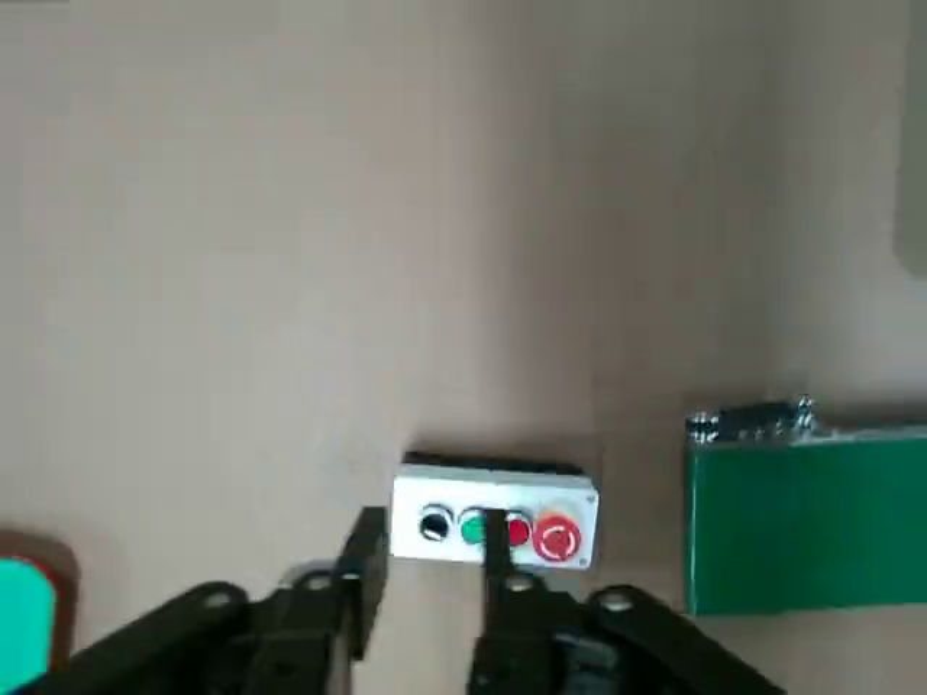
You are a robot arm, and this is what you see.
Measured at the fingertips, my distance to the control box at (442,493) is 0.315 m.
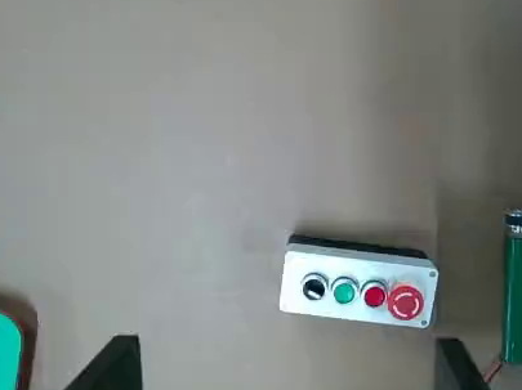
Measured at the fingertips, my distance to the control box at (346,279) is 0.396 m.
